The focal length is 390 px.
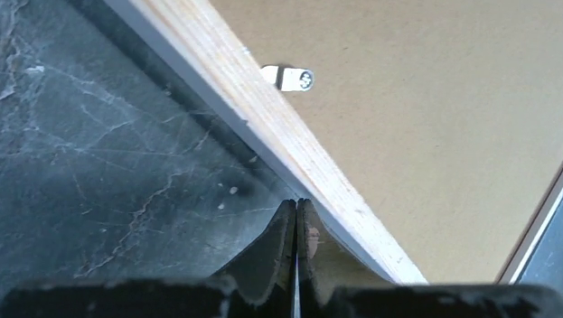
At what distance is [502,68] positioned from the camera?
233 millimetres

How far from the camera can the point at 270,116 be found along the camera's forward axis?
12.3 cm

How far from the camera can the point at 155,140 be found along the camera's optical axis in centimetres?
12.2

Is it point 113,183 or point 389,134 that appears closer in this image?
point 113,183

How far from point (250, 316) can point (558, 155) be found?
16.51 inches

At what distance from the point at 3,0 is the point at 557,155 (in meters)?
0.425

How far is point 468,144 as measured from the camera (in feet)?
0.775

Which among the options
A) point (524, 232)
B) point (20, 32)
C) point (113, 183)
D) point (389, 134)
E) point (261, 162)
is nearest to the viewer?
point (20, 32)

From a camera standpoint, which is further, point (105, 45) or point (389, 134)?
point (389, 134)

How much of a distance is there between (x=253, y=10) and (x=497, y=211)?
0.893 ft

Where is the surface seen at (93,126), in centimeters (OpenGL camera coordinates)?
(-5.2, 0.9, -10.9)

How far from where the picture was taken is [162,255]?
0.136 metres

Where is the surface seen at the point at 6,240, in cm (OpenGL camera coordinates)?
(-7.2, -2.1, -10.5)

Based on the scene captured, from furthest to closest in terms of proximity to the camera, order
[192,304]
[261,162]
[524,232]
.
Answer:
[524,232] → [261,162] → [192,304]

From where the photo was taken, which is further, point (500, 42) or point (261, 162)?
point (500, 42)

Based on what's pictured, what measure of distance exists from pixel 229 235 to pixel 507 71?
203 millimetres

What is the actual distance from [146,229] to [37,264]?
3.1 cm

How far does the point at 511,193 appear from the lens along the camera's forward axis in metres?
0.308

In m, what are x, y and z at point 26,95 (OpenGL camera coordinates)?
(-0.062, 0.016, -0.098)

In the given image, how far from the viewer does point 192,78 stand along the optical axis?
0.356ft

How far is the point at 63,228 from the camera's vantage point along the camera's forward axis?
0.113 meters

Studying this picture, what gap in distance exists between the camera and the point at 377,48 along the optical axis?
0.521 feet

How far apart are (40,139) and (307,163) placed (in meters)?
0.081
